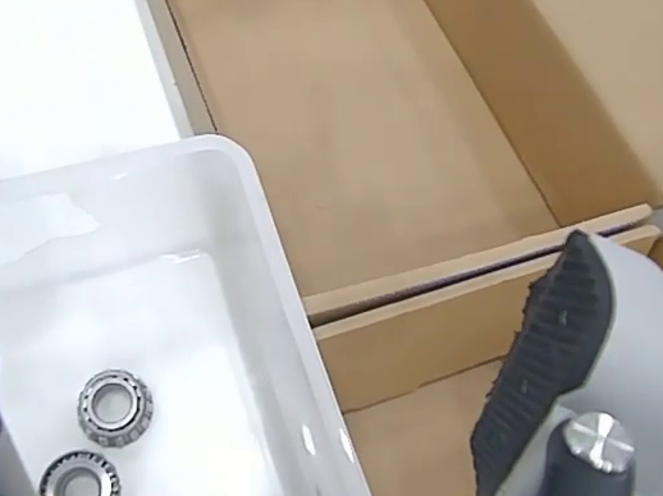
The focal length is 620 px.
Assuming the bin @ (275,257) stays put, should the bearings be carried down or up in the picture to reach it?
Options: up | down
up

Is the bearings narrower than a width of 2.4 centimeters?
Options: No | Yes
No

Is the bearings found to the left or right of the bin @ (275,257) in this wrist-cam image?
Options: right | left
left

